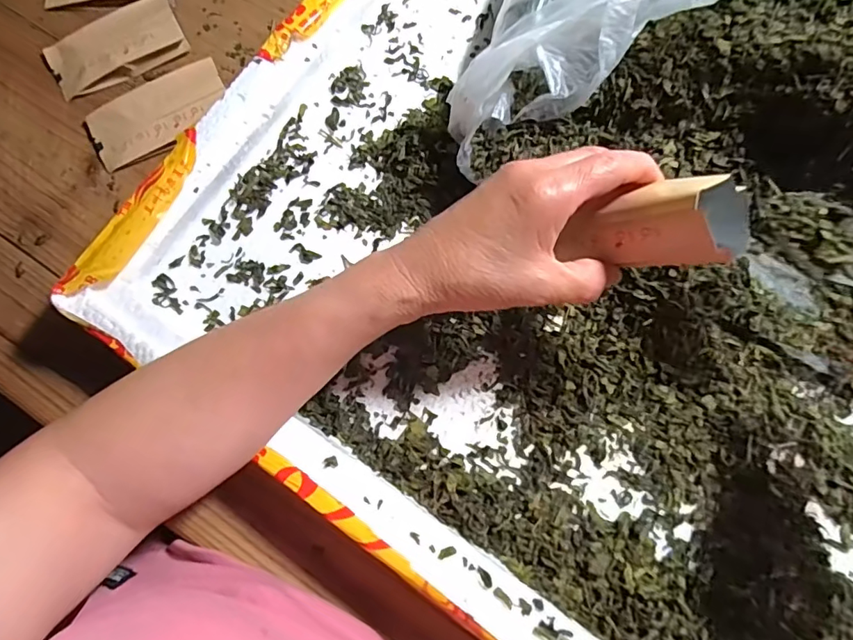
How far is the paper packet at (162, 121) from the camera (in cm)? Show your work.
Edges: (93, 146), (222, 81)
True size: about 11.1 cm
Apparent size = sqrt((222 - 93)^2 + (146 - 81)^2) = 144 px
Focal length: about 510 px
Depth = focal length * true size / apparent size = 510 * 11.1 / 144 = 39.3 cm
